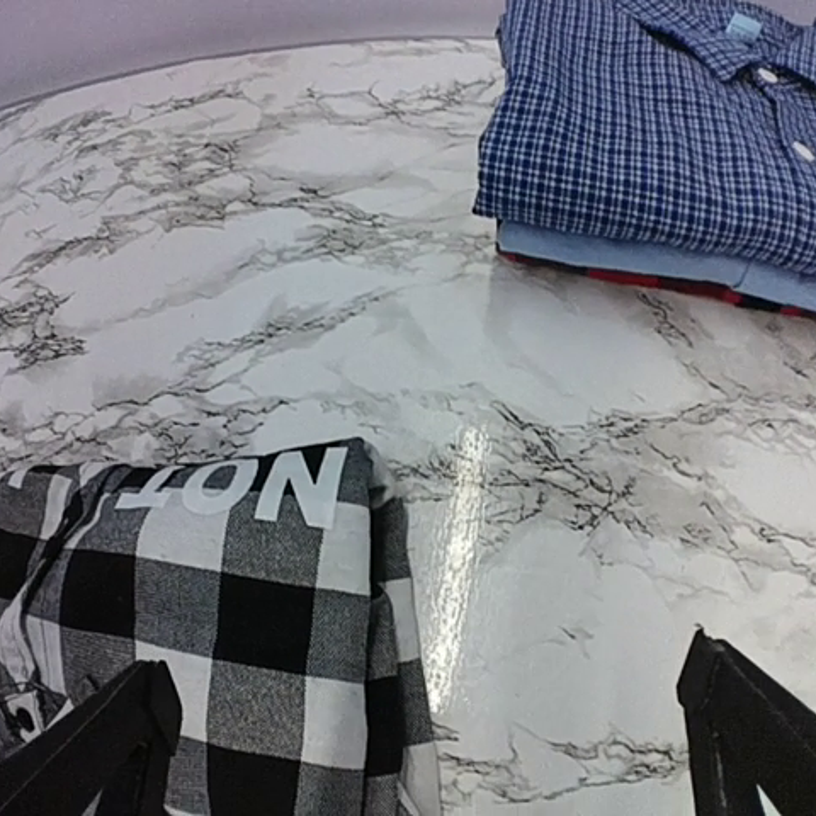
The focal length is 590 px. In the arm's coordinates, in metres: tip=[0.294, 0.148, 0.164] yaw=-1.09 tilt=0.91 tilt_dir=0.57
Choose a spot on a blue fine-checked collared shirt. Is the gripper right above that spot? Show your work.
Blue fine-checked collared shirt: pixel (699, 138)
Where the gripper would land: (460, 682)
Error right in the picture ≈ 0.128 m
Error up in the picture ≈ 0.214 m
Picture right, in the arm's axes = (cos(yaw), sin(yaw)) = (cos(-1.09), sin(-1.09)) = (0.462, -0.887)
Picture up, in the arm's axes = (-sin(yaw), cos(yaw)) = (0.887, 0.462)
Move = error right × picture right + error up × picture up = 0.128 × (0.462, -0.887) + 0.214 × (0.887, 0.462) = (0.249, -0.015) m
Target = tip + move = (0.294, 0.148) + (0.249, -0.015) = (0.543, 0.133) m
Distance to move = √(0.249² + (-0.015)²) = 0.249 m
Lined up (within 0.02 m)? 0.249 ≥ 0.02, so no
